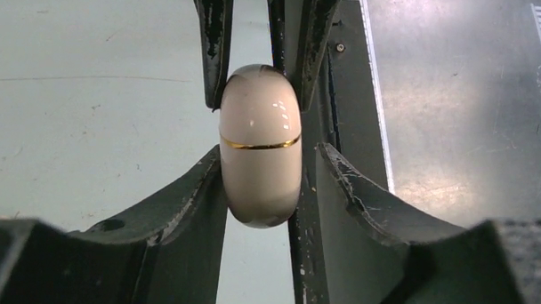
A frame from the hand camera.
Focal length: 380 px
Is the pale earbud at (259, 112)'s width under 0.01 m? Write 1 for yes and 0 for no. 0
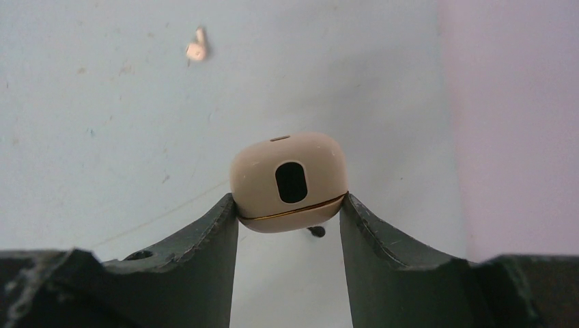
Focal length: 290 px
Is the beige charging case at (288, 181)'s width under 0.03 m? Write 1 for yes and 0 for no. 0
